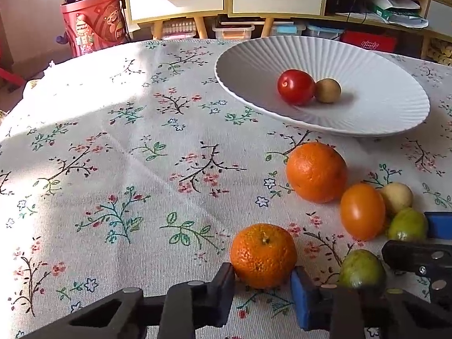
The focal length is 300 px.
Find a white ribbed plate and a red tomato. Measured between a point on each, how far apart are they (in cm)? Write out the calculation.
White ribbed plate: pixel (383, 99), depth: about 27.7 cm
Red tomato: pixel (296, 87), depth: about 26.1 cm
Offset in the image plane: about 9.3 cm
Depth offset = 27.7 - 26.1 = 1.6 cm
Straight-line distance = sqrt(offset in the image plane^2 + depth offset^2) = sqrt(9.3^2 + 1.6^2) = 9.4 cm
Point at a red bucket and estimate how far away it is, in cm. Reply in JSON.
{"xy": [94, 22], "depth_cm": 85.5}
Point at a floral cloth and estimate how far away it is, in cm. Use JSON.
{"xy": [127, 172], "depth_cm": 21.4}
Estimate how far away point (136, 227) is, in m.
0.184
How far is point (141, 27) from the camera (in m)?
1.005
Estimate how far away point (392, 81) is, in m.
0.287
